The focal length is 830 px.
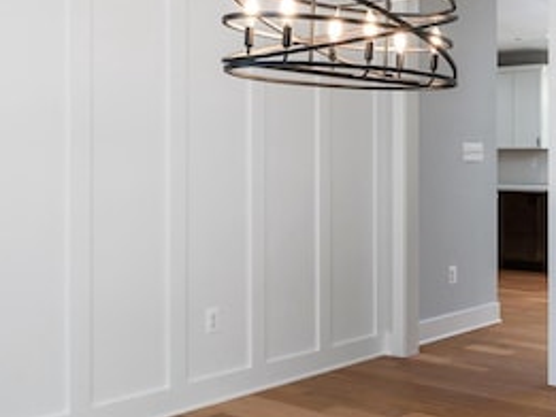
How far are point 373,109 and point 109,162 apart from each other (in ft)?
5.91

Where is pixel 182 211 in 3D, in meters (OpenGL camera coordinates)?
(-0.43, -0.01, -4.05)

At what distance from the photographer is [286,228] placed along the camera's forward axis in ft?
14.9

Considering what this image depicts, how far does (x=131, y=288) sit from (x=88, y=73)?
38.0 inches

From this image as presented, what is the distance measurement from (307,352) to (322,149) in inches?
44.2

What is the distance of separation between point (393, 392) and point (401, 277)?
3.07 ft

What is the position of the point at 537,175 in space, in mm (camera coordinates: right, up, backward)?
(3062, 380, -9483)

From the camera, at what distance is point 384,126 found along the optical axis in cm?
501

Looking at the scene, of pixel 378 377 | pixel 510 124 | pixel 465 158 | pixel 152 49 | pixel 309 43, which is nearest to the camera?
pixel 309 43

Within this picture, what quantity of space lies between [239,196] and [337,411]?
116 cm

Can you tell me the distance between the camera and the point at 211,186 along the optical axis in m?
4.18

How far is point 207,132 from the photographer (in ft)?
13.6

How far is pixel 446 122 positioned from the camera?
5580 millimetres

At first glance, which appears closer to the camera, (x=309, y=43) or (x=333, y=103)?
(x=309, y=43)

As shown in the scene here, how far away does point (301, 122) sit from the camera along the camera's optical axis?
4.56 m

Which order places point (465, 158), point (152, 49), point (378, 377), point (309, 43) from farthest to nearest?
1. point (465, 158)
2. point (378, 377)
3. point (152, 49)
4. point (309, 43)

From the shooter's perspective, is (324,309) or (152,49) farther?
(324,309)

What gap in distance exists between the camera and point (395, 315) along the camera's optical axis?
5.11 meters

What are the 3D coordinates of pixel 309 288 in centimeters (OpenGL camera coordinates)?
(19, -44, -467)

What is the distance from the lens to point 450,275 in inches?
223

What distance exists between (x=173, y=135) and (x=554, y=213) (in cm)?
198

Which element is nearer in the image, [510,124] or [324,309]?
[324,309]

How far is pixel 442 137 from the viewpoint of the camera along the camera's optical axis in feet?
18.3
